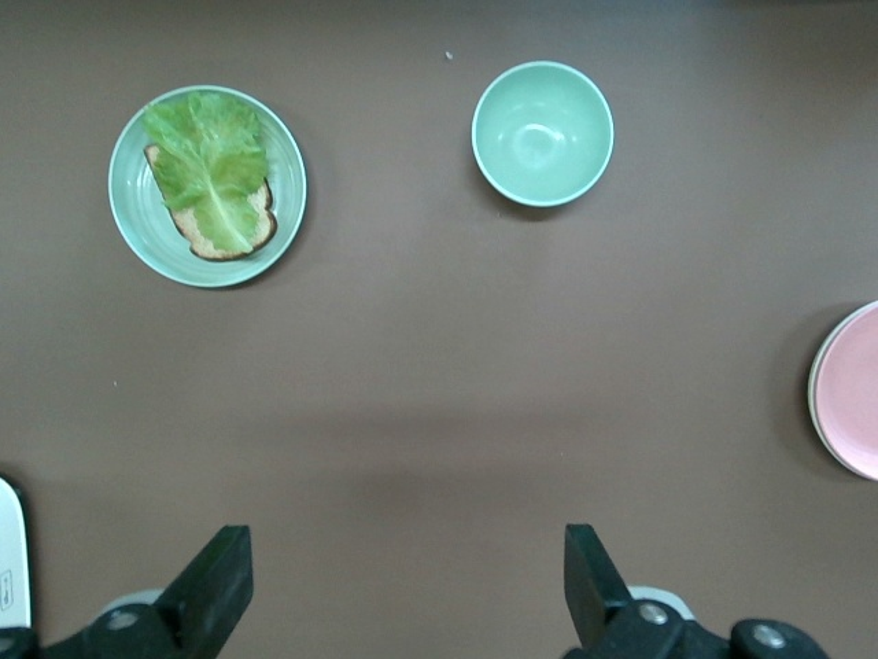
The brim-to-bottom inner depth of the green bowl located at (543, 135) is 4 cm.
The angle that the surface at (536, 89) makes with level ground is 41 deg.
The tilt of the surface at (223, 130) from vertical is 79 deg.
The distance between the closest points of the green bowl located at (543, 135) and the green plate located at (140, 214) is 17 cm.
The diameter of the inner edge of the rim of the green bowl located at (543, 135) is 13 cm.
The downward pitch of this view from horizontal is 88 deg.
